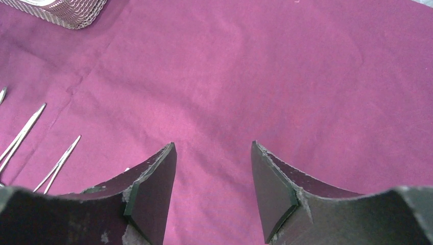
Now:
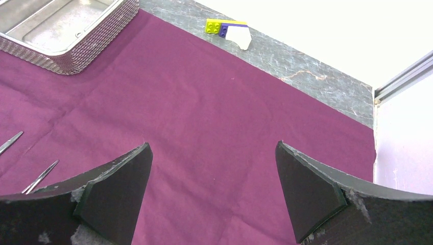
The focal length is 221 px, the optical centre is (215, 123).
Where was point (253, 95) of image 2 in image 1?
[331, 25]
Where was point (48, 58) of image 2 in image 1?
[44, 11]
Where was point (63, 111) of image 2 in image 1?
[80, 76]
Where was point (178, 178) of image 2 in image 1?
[215, 158]
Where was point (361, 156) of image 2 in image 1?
out of view
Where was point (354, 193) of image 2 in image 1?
on the gripper
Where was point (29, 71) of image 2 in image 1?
[43, 29]
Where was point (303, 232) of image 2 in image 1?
on the gripper
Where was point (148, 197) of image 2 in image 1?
[177, 181]
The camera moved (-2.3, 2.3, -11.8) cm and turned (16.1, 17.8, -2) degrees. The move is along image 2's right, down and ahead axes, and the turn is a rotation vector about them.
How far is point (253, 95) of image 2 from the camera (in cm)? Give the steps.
Match in image 1: (331, 25)
Lens distortion: small
Without the rotation = (331, 25) rotated by (-16.1, -17.8, 2) degrees = (250, 101)
Parallax in y = 101 − 95 = 6 px, too small to triangulate
Depth by eye ≈ 45.5 cm
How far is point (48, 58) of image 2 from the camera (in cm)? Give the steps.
Match in image 1: (44, 11)
Lens distortion: small
Without the rotation = (44, 11) rotated by (-16.1, -17.8, 2) degrees = (-66, 48)
Parallax in x = -66 − 48 = -114 px
Pixels from centre = -66 − 215 = -281 px
Depth = (focal length × move right − pixels from centre × move ahead) ÷ parallax = (221 × (-2.3) − (-281) × (-11.8)) ÷ (-114) = (-508.3 − 3315.8) ÷ (-114) = -3824.1 ÷ (-114) = 33.5 cm
